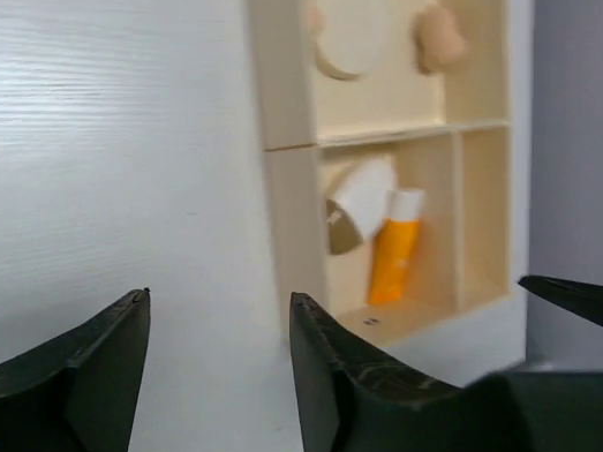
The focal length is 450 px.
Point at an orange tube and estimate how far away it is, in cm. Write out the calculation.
Location: (392, 263)
Edges: (382, 305), (407, 189)
Span in pixels = √((407 - 382)² + (305 - 189)²) = 119 px
Actual span ≈ 11.7 cm
Distance from the camera = focal length · actual span / span in pixels = 450 · 11.7 / 119 = 44.2 cm
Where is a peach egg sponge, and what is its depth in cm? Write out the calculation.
Location: (439, 42)
Edges: (430, 5), (446, 69)
Span in pixels = √((446 - 430)² + (69 - 5)²) = 66 px
Actual span ≈ 6.0 cm
Distance from the camera = focal length · actual span / span in pixels = 450 · 6.0 / 66 = 40.9 cm
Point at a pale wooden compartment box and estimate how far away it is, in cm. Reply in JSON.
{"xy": [292, 246], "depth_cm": 36.3}
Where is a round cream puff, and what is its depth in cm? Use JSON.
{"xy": [349, 21], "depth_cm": 38.1}
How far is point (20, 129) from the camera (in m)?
0.288
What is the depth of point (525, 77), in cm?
53.2
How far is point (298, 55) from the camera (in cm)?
31.2
